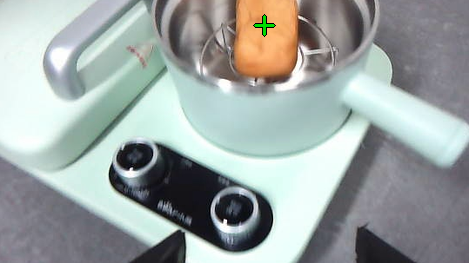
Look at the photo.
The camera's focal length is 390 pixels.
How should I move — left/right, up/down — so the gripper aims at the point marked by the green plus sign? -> Slide 0.4 centimetres to the left and 5.3 centimetres up.
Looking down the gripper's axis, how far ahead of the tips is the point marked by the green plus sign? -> I'd say 17.8 centimetres.
